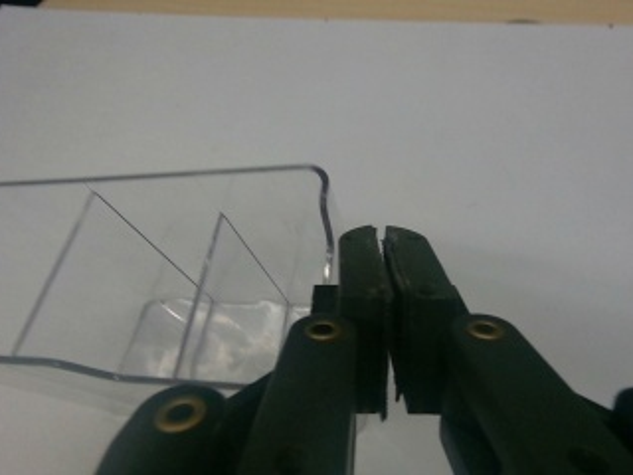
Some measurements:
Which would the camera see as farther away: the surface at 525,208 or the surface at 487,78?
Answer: The surface at 487,78 is further away.
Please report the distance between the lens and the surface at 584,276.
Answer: Roughly 18.5 centimeters from the viewpoint.
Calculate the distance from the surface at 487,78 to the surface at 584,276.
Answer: Estimated: 14.1 centimeters.
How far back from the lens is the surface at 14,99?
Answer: It's roughly 40.1 centimeters from the lens.
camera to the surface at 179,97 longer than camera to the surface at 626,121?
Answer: Yep.
